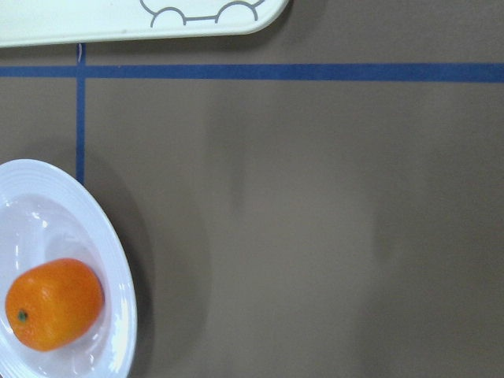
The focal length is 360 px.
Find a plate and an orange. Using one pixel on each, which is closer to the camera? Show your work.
Plate: pixel (51, 220), depth ~ 33.2 cm
Orange: pixel (55, 299), depth ~ 27.9 cm
Compare the depths: 27.9 < 33.2
Closer: orange
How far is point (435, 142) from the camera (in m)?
0.20
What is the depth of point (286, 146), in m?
0.24
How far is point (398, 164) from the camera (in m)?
0.21
